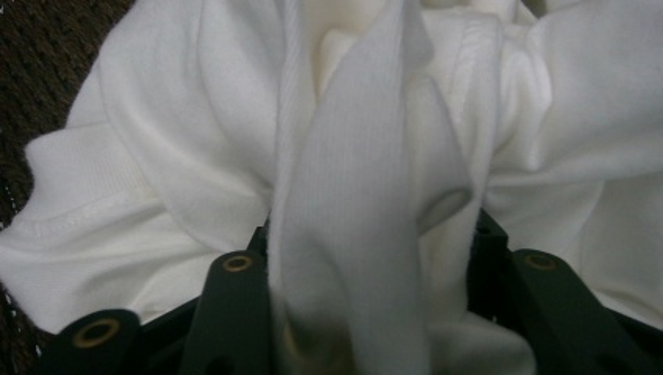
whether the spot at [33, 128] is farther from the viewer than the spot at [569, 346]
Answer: yes
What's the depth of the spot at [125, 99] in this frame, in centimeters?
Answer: 11.3
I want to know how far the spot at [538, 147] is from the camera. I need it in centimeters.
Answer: 9.5
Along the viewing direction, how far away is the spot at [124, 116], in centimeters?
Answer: 11.2
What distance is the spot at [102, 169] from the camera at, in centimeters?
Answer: 11.4
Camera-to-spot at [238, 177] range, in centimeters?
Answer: 10.6
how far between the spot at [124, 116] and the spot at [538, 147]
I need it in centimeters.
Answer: 12.9
